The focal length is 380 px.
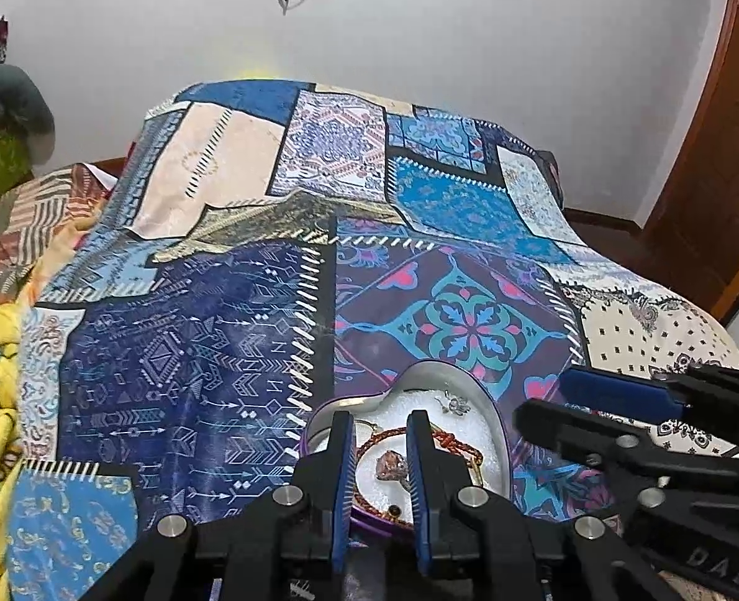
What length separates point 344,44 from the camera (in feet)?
3.720

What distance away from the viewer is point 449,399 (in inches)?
7.60

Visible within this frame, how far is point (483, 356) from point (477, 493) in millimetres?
178

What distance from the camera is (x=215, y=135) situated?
50.9cm

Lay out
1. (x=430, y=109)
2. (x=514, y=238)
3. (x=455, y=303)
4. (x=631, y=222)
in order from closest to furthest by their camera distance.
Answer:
(x=455, y=303)
(x=514, y=238)
(x=430, y=109)
(x=631, y=222)

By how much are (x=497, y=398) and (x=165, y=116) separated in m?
0.605

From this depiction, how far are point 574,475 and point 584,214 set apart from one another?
201.2 cm

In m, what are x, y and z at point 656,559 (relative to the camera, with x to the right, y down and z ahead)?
(0.068, 0.060, 0.055)

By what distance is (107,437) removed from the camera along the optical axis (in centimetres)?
18.6

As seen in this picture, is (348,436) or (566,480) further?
(566,480)

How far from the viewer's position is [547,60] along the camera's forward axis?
4.008 feet

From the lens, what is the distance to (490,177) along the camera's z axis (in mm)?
653

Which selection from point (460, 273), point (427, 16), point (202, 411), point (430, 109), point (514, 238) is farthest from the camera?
point (427, 16)

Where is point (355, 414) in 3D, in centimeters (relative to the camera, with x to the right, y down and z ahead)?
(-0.7, 5.5, 17.9)

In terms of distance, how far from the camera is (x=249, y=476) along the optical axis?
0.552ft

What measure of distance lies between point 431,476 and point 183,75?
148.8 cm

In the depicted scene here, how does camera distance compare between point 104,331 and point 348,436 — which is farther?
point 104,331

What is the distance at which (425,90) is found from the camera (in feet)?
4.259

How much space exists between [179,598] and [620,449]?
11.8 cm

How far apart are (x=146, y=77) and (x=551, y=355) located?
1506 millimetres

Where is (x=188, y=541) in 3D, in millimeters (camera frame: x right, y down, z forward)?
(-37, 47, 59)

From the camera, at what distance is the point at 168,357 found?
0.663ft

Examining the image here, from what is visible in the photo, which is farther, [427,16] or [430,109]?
[427,16]
